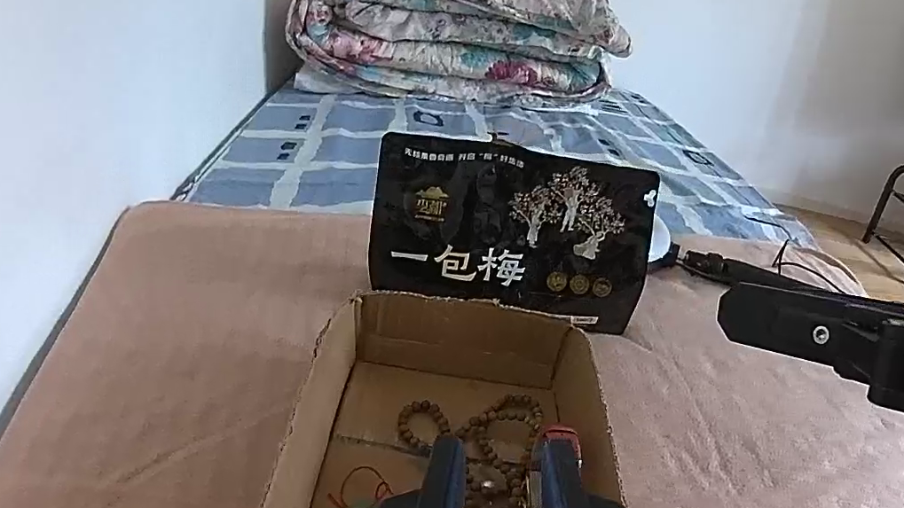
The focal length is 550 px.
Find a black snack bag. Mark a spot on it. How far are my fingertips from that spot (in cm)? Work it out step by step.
Where the fingertips would meet: pixel (498, 457), depth ≈ 13.1 cm
Black snack bag: pixel (470, 217), depth ≈ 44.0 cm
Forward = object depth − fingertip depth = 44.0 − 13.1 = 30.9 cm
Right of the fingertips ≈ -2.3 cm
Down from the fingertips ≈ -11.3 cm
Distance = √(forward² + right² + down²) = √(30.9² + (-2.3)² + (-11.3)²) = 33.0 cm
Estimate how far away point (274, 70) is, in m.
1.053
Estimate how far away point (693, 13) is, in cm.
149.1
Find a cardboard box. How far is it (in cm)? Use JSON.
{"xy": [391, 349], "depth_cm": 39.8}
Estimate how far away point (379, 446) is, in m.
0.341
